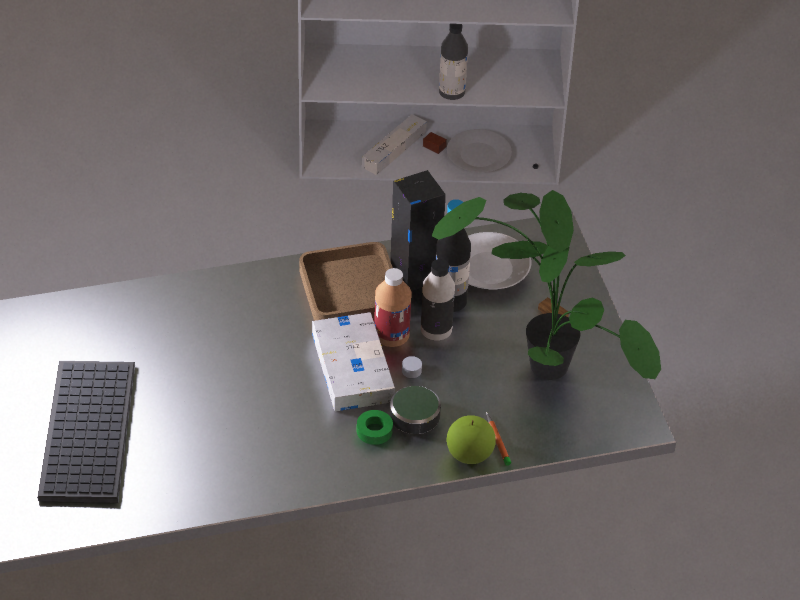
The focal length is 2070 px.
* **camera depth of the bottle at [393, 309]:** 3.6 m.
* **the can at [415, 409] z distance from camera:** 3.5 m.
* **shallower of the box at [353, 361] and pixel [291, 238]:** The box at [353, 361].
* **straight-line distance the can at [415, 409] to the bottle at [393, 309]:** 0.2 m.
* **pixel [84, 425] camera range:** 3.4 m.
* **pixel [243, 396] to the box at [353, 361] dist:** 0.2 m.
